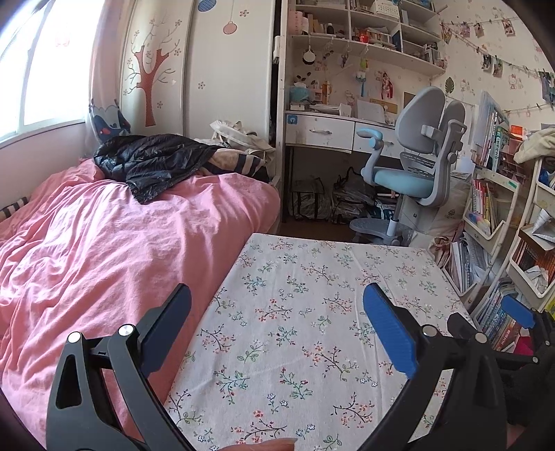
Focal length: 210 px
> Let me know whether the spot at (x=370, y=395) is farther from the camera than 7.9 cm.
yes
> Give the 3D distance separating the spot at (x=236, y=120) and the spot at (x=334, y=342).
around 125.2 cm
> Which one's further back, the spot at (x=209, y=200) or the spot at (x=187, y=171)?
the spot at (x=187, y=171)
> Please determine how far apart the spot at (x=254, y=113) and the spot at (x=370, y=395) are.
around 131.9 cm
